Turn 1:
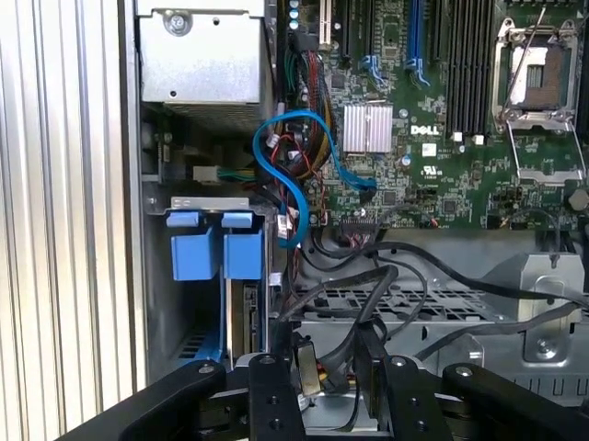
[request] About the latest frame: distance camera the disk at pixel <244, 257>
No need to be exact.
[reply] 21 cm.
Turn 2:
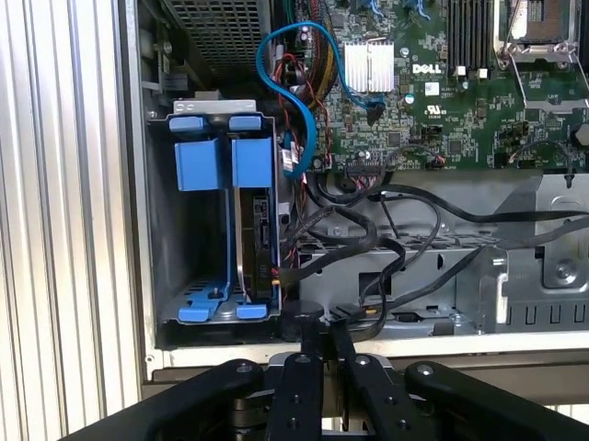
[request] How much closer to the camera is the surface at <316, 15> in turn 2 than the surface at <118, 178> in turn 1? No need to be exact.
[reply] 10 cm.
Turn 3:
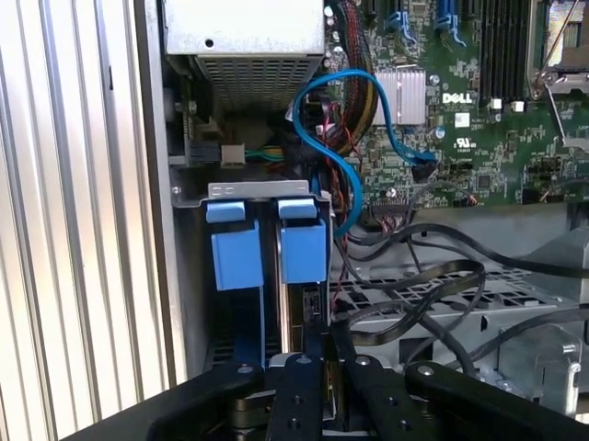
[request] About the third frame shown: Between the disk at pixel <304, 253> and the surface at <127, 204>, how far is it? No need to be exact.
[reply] 20 cm.
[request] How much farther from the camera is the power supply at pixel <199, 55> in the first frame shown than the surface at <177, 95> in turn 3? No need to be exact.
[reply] 3 cm.
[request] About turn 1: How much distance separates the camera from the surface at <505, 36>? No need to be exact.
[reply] 33 cm.
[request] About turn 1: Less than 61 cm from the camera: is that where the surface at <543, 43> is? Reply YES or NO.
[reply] YES.
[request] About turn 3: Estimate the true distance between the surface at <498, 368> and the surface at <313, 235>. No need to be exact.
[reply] 19 cm.
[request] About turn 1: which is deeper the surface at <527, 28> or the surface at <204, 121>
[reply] The surface at <527, 28>.
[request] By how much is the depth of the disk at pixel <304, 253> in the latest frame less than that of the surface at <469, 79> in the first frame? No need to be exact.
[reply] 17 cm.
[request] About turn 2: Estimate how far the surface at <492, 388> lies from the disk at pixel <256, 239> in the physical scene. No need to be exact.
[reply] 14 cm.
